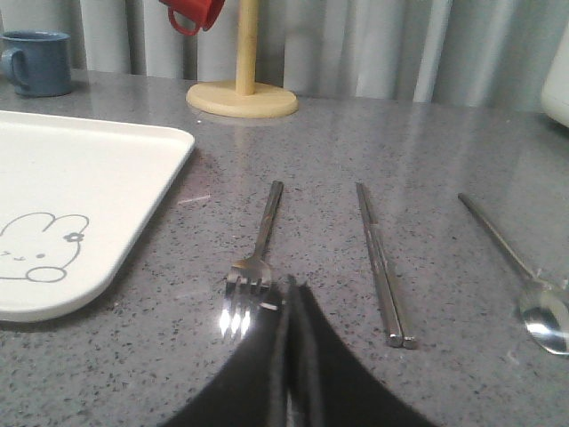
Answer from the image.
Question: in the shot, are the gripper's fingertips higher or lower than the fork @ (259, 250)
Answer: lower

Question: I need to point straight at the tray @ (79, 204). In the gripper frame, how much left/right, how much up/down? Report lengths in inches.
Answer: left: 5.8 / down: 1.5

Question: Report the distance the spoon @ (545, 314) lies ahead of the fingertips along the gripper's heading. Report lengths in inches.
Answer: 4.2

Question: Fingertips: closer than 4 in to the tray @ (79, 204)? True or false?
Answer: false

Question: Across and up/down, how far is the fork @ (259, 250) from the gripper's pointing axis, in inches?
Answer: left: 0.7 / down: 2.1

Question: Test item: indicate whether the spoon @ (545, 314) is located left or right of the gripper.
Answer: right

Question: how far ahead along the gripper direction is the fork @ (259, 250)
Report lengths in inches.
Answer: 5.9

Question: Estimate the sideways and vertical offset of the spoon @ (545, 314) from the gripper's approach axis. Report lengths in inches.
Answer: right: 5.5 / down: 2.8

